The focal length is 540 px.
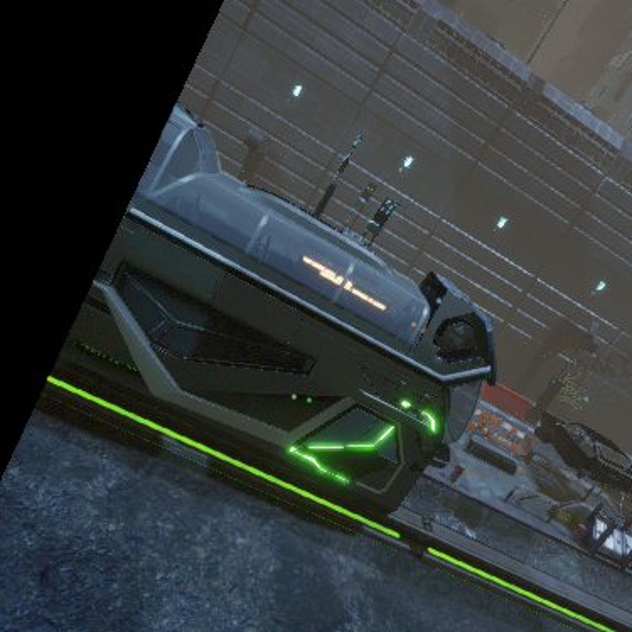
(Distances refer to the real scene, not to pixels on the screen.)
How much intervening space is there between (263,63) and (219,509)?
2085cm

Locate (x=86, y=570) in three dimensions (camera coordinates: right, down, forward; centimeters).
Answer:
(-332, 377, 835)

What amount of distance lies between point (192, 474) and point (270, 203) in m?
5.73

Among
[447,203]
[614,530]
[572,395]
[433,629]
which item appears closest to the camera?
[433,629]

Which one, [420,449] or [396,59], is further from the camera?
[396,59]

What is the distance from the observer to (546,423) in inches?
769

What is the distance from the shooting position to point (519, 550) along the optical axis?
1428cm

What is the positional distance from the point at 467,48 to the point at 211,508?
76.7 ft

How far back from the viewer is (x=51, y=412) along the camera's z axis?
11135 millimetres

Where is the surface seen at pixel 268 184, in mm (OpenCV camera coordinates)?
(-2096, -6225, 26438)

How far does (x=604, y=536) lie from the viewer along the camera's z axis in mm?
14586

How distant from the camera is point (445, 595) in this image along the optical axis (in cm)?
1173

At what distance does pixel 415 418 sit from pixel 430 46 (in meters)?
20.6

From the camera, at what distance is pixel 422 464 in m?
11.3

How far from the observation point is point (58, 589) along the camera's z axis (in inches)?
311

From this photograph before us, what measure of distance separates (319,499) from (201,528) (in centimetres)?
307

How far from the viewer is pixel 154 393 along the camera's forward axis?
1059cm

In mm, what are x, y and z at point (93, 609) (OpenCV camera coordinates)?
(-3043, 4098, 7848)

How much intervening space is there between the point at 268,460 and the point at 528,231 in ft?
67.2

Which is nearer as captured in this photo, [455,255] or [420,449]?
[420,449]

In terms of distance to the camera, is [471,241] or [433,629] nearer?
[433,629]

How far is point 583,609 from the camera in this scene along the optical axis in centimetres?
1281

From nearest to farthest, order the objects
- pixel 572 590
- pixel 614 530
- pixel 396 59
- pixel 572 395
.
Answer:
pixel 572 590
pixel 614 530
pixel 396 59
pixel 572 395
